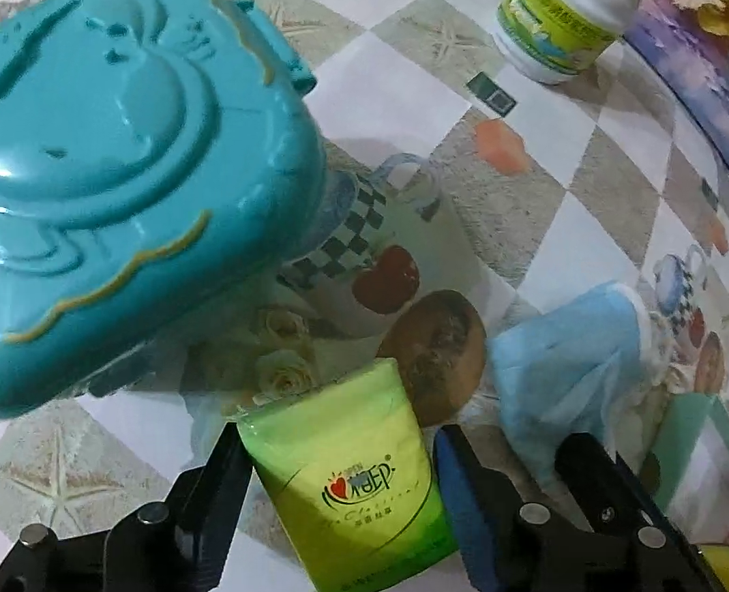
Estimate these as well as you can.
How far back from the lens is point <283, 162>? 2.2 inches.
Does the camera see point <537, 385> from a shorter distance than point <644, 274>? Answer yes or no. Yes.
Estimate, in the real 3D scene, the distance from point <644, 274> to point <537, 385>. 4.4 inches.
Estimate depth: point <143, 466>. 4.5 inches.
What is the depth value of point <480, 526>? 2.9 inches.
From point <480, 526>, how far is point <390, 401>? 1.7 inches.
